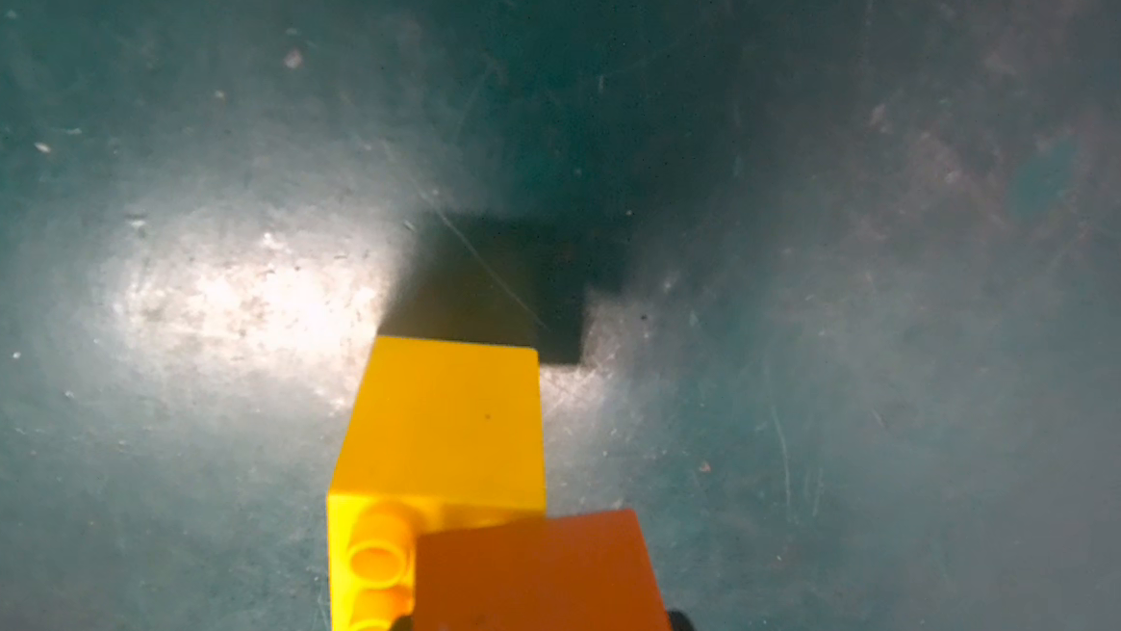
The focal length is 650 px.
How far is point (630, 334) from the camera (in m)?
0.128
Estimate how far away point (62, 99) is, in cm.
10.5
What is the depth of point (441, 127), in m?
0.109
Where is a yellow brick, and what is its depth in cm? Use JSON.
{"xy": [442, 448], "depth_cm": 10.1}
